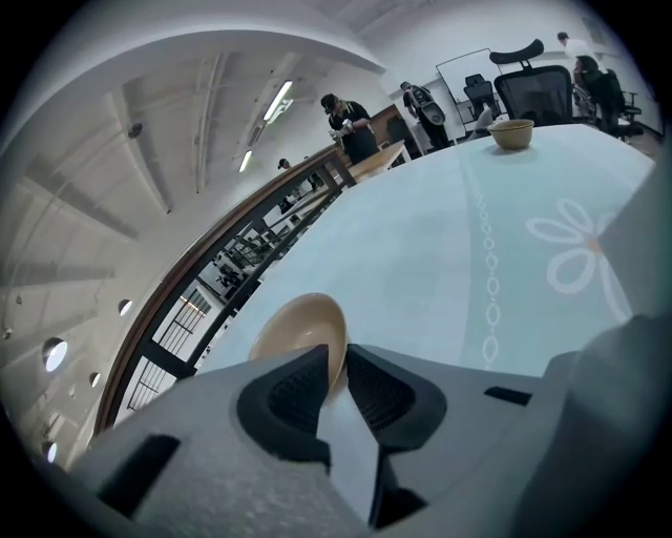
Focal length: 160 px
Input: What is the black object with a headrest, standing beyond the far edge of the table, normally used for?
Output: Sitting on
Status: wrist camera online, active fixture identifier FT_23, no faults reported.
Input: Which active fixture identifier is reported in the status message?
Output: The reported active fixture identifier is FT_23.
Input: Say the depth of the spot at (250, 330). Use a full sentence.
Output: Relative to the camera, the spot at (250, 330) sits at a depth of 12.6 inches.
Input: From where this photo was taken, how far away is the bowl at pixel (294, 328)? Use a full sentence.
Output: The camera sees the bowl at pixel (294, 328) at a depth of 6.1 inches.
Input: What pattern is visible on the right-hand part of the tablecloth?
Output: A white-outlined flower
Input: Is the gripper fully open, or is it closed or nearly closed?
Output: The gripper is closed or nearly closed, with its two fingers near each other at the rim of an object.
